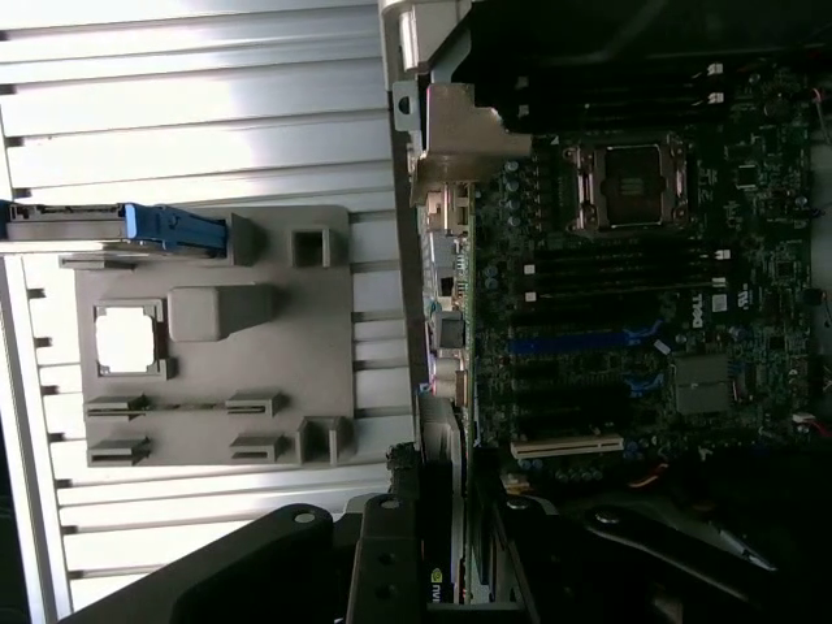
Operator: What's the grasp width for the CPU socket at [631, 176]? Roughly is fine. Tell me briefly.
Robot: About 8 cm across.
